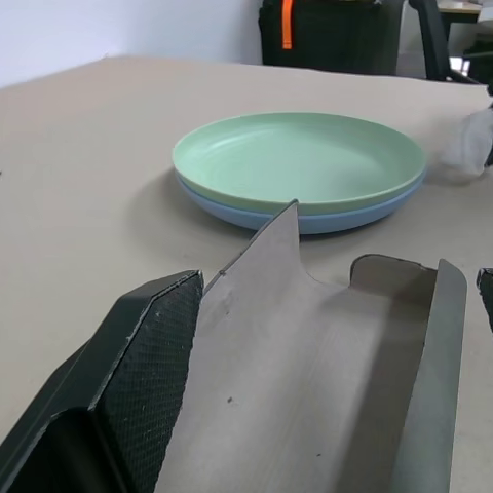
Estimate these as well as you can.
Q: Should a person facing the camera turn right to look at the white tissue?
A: No
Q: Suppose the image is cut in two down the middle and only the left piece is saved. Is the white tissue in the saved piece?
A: No
